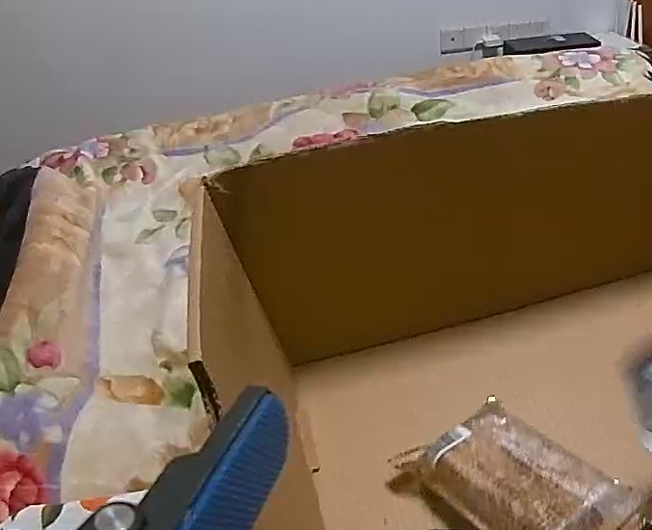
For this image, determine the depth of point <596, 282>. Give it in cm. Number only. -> 32.5
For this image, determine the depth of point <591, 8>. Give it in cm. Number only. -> 188.9
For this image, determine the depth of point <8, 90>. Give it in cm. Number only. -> 176.4
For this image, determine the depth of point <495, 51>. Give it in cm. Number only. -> 192.8
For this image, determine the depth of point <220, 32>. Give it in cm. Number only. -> 179.5
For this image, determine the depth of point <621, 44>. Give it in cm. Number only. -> 182.2
